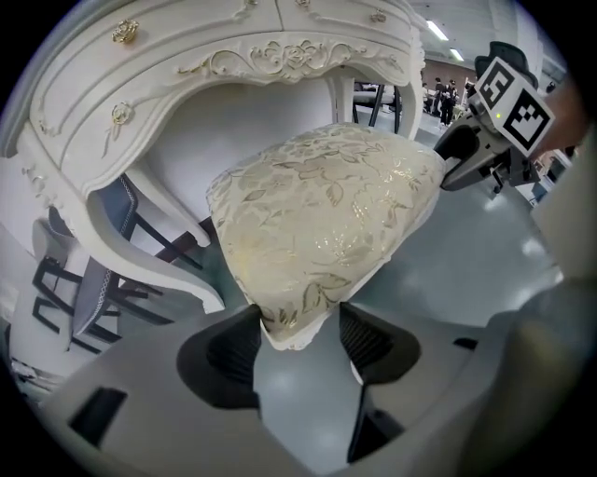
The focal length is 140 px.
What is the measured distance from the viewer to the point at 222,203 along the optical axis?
4.96 inches

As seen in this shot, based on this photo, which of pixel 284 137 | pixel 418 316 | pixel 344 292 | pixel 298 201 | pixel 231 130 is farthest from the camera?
pixel 284 137

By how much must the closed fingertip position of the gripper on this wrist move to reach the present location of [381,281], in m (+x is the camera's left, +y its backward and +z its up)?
(-0.277, -0.331, -0.102)

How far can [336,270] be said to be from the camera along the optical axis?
0.09 meters

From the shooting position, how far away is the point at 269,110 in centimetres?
46.5

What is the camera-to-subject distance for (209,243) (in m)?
0.63

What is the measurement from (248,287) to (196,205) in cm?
68.9

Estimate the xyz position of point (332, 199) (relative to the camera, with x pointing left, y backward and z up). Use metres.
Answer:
(-0.025, -0.105, 0.029)

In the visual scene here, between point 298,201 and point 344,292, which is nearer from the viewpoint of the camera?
point 344,292

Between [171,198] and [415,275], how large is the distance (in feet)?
3.17

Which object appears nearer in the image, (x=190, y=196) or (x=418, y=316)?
(x=418, y=316)

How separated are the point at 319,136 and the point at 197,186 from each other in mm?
606

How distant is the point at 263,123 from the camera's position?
49.6cm

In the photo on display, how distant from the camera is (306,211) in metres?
0.10

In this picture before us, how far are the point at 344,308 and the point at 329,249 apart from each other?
0.04 metres

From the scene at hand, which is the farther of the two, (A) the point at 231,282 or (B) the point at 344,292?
(A) the point at 231,282

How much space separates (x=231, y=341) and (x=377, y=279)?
19.99 inches

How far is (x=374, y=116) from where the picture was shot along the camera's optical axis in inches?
24.90

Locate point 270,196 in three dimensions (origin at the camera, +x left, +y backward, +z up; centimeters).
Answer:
(2.5, -11.6, 3.6)

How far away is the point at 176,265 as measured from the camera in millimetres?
596

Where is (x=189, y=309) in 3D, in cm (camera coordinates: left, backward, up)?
(45.6, -45.7, -30.0)

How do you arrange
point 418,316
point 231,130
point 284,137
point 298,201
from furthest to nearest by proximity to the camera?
point 284,137 > point 231,130 > point 418,316 > point 298,201

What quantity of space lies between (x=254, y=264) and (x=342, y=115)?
837 millimetres

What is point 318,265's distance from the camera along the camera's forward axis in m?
0.09

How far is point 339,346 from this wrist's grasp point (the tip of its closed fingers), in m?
0.39

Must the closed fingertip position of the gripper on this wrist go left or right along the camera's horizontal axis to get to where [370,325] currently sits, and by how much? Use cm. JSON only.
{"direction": "right", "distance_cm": 2.6}

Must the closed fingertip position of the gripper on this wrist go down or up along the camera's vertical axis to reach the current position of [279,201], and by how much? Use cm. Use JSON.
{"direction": "up", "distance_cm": 8.3}
